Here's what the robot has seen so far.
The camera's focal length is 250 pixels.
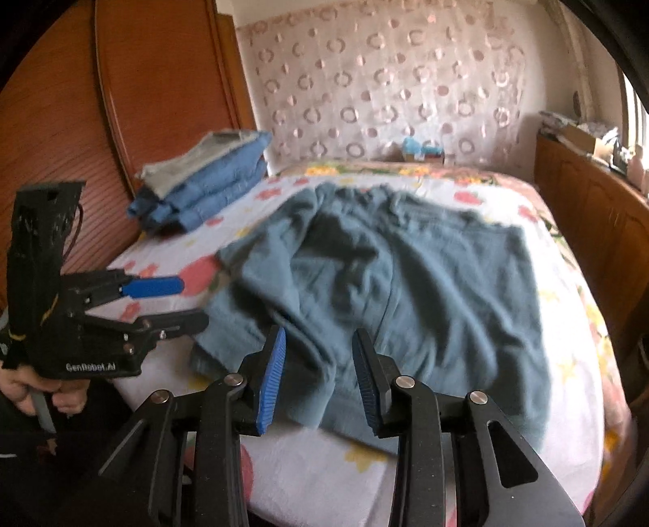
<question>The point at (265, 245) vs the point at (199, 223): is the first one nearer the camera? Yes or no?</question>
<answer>yes</answer>
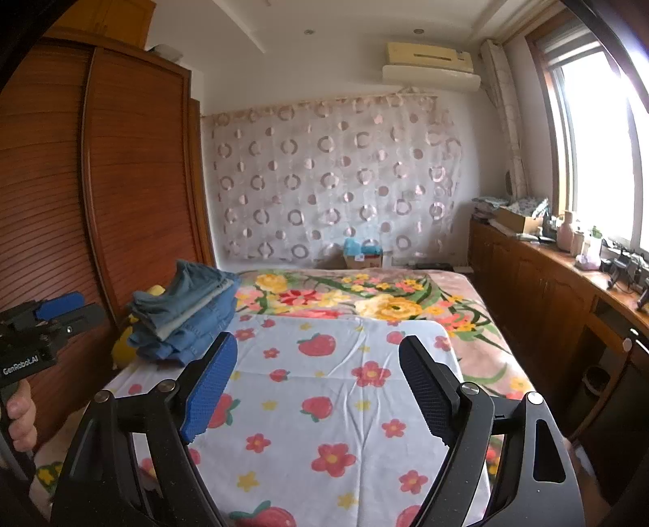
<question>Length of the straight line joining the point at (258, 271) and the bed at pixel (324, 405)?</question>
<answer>135cm</answer>
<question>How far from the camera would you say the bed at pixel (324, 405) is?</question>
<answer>35cm</answer>
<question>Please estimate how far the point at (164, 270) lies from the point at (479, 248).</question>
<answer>224cm</answer>
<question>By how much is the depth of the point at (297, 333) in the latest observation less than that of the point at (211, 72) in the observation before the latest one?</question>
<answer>35cm</answer>
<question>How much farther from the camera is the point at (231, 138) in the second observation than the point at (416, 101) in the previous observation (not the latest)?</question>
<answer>52cm</answer>
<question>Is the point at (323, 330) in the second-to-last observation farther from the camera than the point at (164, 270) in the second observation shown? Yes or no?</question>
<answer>no</answer>
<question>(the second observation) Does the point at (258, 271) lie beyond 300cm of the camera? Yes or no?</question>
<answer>no</answer>
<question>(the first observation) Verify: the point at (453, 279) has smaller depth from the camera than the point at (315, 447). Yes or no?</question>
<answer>no</answer>
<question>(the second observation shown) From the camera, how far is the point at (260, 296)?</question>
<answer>135cm</answer>
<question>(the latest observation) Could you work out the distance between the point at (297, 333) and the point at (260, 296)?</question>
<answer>85cm</answer>
